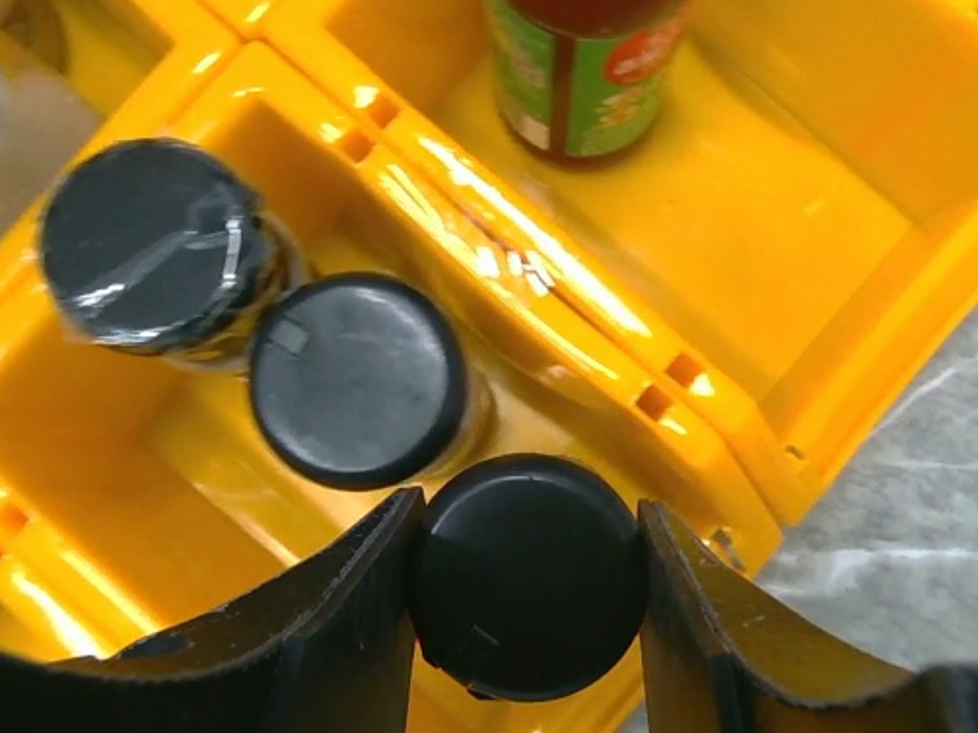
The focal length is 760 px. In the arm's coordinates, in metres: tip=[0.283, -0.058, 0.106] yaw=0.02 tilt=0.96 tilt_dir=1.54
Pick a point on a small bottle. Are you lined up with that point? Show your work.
Small bottle: pixel (590, 24)
Going straight down, the gripper lands at: (536, 513)
Error right in the picture ~ 0.010 m
Error up in the picture ~ 0.105 m
Picture right, in the arm's axes = (cos(yaw), sin(yaw)) = (cos(0.02), sin(0.02)) = (1.000, 0.020)
Picture up, in the arm's axes = (-sin(yaw), cos(yaw)) = (-0.020, 1.000)
Move = error right * picture right + error up * picture up = 0.010 * (1.000, 0.020) + 0.105 * (-0.020, 1.000) = (0.008, 0.105) m
Target = tip + move = (0.283, -0.058) + (0.008, 0.105) = (0.291, 0.047) m
Length of the move = sqrt(0.008**2 + 0.105**2) = 0.105 m
Lined up (within 0.02 m)? 0.105 >= 0.02, so no
